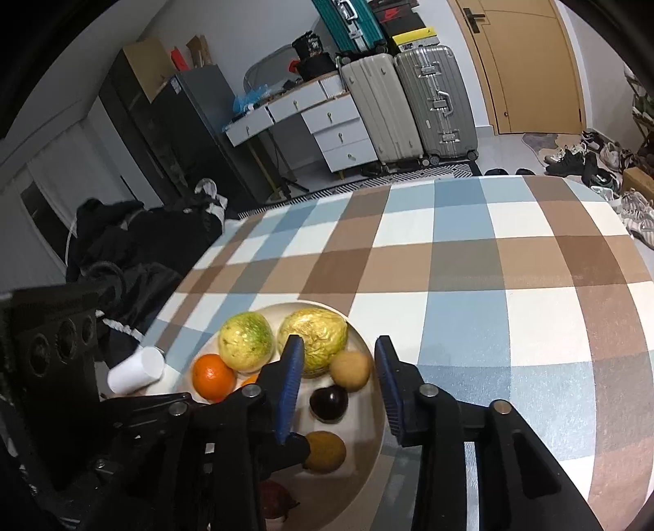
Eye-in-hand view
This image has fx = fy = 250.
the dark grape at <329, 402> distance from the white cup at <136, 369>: 29.2 cm
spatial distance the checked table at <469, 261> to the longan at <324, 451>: 19.6 cm
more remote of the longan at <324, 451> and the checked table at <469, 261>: The checked table
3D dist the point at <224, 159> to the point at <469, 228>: 199.7 cm
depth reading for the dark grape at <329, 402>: 14.3 cm
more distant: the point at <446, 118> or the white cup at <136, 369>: The point at <446, 118>
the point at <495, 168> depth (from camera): 117.2 cm
